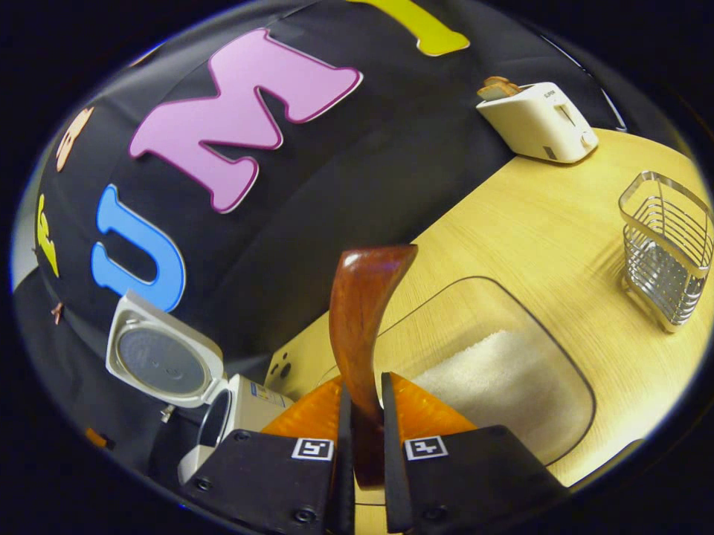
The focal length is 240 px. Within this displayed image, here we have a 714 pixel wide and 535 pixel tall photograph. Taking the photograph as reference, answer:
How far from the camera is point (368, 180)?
0.414m

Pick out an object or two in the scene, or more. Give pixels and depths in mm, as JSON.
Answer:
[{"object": "spoon", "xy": [361, 319], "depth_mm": 90}, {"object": "tray", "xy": [551, 356], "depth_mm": 157}]

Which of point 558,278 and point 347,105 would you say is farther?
point 347,105

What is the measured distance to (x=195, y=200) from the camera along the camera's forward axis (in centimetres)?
34.7

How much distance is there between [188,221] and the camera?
14.43 inches

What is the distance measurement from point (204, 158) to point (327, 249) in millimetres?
320

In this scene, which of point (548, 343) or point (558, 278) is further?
point (558, 278)

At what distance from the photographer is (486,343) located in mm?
232

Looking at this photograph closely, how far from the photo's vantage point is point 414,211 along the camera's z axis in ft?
1.572

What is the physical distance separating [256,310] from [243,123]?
473 millimetres

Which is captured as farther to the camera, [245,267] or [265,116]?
[245,267]

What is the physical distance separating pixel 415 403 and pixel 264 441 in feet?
0.240

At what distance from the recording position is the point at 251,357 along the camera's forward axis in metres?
0.610

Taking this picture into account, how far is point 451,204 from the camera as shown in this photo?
48.3 cm

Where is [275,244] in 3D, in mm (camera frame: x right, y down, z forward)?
(-161, -53, 452)

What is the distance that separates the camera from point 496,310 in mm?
256

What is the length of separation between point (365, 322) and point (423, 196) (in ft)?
1.434

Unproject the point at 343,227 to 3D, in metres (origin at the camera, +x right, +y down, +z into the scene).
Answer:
(-0.026, -0.090, 0.469)
